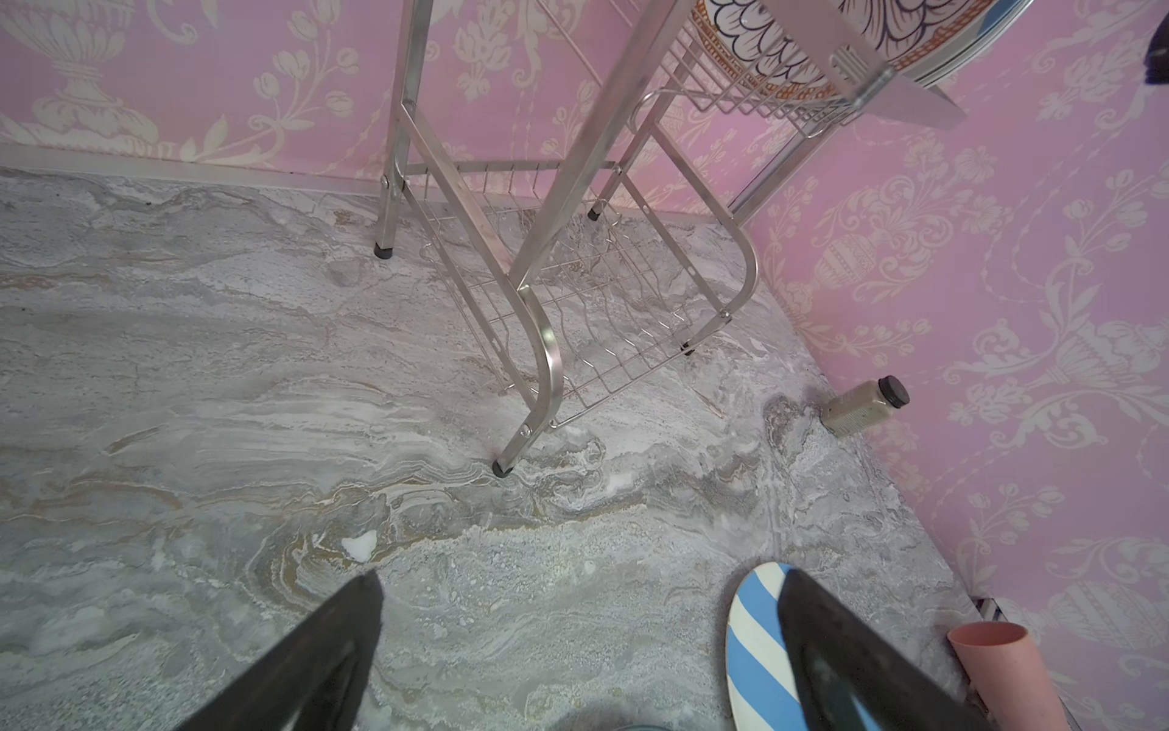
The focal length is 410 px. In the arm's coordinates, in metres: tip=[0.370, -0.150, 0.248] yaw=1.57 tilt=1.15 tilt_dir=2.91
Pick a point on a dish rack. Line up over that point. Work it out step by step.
Dish rack: pixel (586, 300)
Where the gripper would land: (402, 649)
Error right in the image ≈ 0.138 m
Error up in the image ≈ 0.341 m
Image right, in the arm's axes = (cos(yaw), sin(yaw)) = (cos(1.57), sin(1.57)) = (0.001, 1.000)
Image up, in the arm's axes = (-sin(yaw), cos(yaw)) = (-1.000, 0.001)
Move = error right × image right + error up × image up = 0.138 × (0.001, 1.000) + 0.341 × (-1.000, 0.001) = (-0.341, 0.138) m
Goal = tip + move = (0.370, -0.150) + (-0.341, 0.138) = (0.029, -0.012) m
Distance to move = √((-0.341)² + 0.138²) = 0.368 m
Already lined up (within 0.02 m)? 0.368 ≥ 0.02, so no
